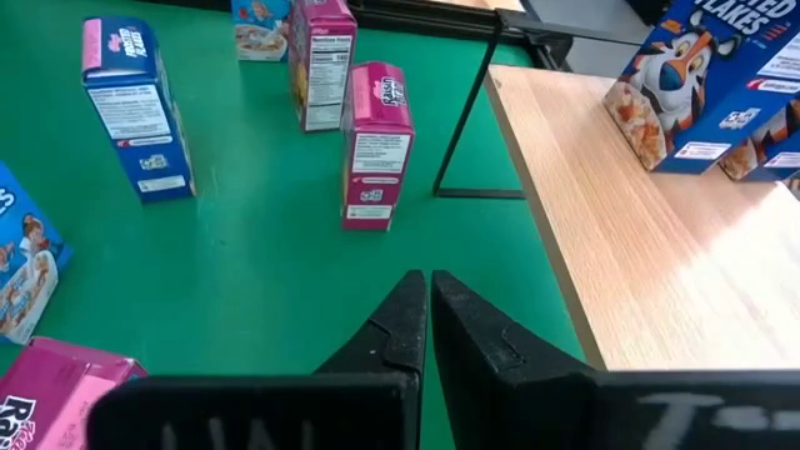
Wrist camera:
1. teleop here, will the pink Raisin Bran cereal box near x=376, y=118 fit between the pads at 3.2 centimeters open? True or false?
False.
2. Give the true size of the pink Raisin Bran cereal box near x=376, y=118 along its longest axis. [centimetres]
Probably 13.7 centimeters.
